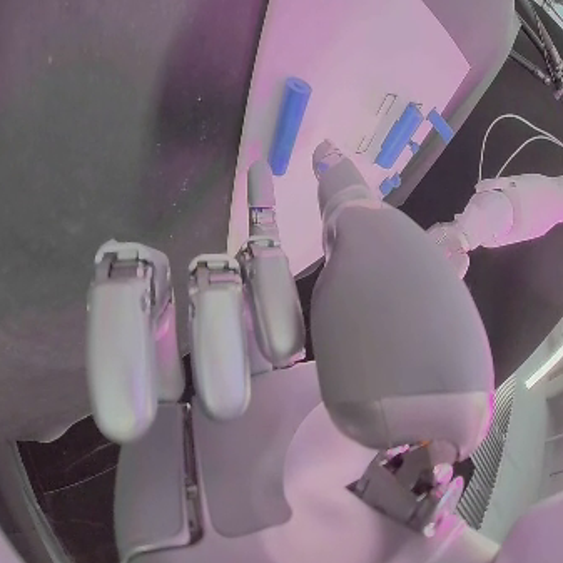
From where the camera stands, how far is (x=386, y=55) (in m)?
0.115

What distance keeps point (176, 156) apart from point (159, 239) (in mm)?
56

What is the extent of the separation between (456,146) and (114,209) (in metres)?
0.838

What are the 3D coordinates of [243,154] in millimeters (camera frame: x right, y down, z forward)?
(-25, -61, 127)

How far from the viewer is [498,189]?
0.287 meters

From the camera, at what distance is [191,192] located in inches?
5.15

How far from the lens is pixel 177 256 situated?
17.0 centimetres

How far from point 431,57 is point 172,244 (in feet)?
0.896

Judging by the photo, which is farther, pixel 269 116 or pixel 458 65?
pixel 458 65

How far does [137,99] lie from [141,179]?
0.122 ft

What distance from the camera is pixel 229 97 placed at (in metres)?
0.096

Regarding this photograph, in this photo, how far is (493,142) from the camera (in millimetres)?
428

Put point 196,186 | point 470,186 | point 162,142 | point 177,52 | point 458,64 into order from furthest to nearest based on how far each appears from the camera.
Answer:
point 470,186
point 458,64
point 196,186
point 162,142
point 177,52

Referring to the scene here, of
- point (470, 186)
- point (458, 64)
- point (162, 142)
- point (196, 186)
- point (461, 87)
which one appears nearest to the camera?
point (162, 142)

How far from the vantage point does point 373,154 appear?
22.0 centimetres

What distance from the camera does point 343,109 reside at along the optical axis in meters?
0.141

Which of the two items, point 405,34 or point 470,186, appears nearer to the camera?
point 405,34

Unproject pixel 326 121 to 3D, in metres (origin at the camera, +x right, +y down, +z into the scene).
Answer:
(0.032, -0.093, 0.143)

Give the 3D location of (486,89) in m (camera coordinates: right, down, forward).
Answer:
(0.606, -0.433, 0.378)

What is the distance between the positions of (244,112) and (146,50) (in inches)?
2.42

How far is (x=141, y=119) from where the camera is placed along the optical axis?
76 millimetres

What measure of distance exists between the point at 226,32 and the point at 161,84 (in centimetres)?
3.2

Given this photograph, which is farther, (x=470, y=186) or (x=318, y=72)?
(x=470, y=186)
